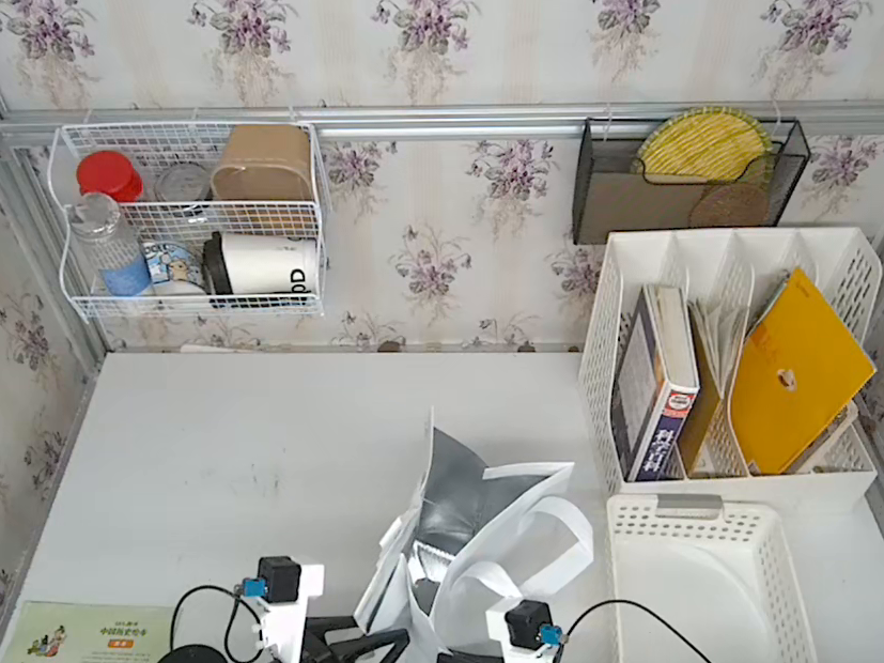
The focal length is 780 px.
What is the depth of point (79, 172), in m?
0.93
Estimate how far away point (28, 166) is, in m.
1.00
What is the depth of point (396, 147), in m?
1.03
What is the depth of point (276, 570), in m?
0.62
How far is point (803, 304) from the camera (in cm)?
96.0
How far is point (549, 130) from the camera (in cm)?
99.5
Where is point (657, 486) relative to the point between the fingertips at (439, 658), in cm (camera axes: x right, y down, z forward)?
26.7, -14.1, 23.3
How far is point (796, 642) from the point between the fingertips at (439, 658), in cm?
41.5
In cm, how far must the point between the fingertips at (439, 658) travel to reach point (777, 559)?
44.9
